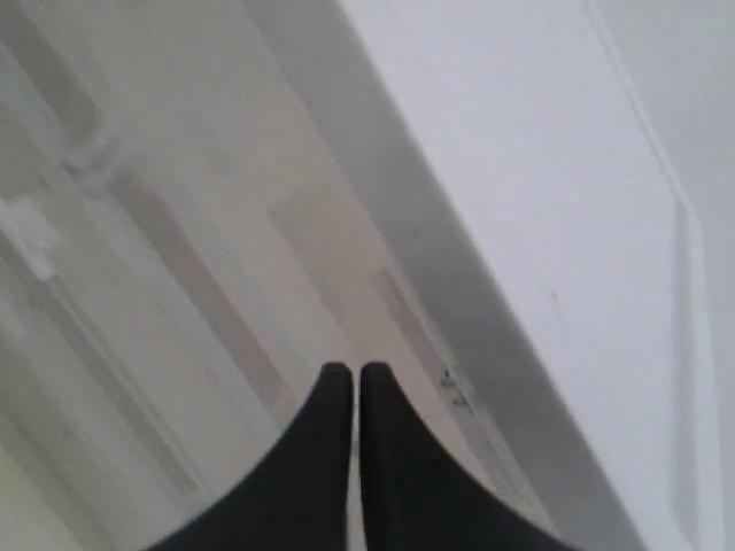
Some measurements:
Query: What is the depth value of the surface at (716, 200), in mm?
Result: 415 millimetres
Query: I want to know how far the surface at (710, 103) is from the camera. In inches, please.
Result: 15.1 inches
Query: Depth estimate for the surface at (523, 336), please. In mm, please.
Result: 109 millimetres
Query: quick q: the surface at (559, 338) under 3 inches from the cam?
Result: No
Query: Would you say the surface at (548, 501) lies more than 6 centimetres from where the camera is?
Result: Yes
